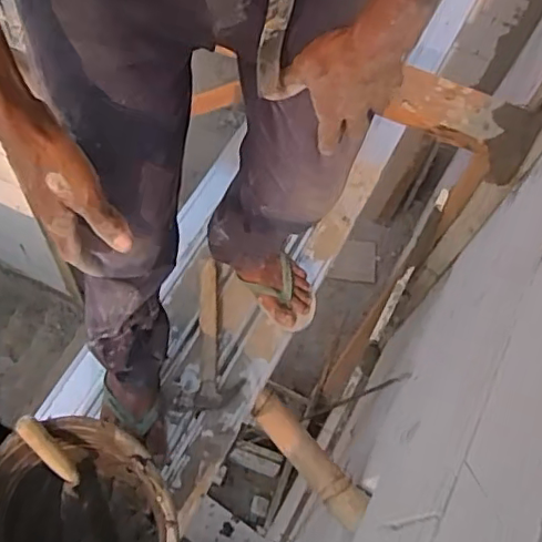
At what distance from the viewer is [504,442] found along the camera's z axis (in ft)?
1.818

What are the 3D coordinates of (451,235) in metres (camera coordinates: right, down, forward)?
(0.391, -0.079, 1.417)

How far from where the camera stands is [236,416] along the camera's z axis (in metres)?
1.105

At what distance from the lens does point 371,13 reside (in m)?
0.497

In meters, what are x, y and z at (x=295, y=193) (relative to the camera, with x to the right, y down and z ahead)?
(0.025, -0.092, 0.741)

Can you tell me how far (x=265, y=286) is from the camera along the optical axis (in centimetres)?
118.4

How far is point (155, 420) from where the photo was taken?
1057mm

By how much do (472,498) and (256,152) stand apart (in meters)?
0.430

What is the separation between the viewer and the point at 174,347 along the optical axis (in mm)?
1148

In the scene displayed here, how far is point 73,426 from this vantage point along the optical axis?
88.2cm

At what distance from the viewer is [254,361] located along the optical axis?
1.150m

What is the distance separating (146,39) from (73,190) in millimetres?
155

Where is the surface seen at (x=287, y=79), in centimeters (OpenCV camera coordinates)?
(1.3, -18.5, 59.9)

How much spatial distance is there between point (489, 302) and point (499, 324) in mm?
115

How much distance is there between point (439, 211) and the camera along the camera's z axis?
4.550 ft
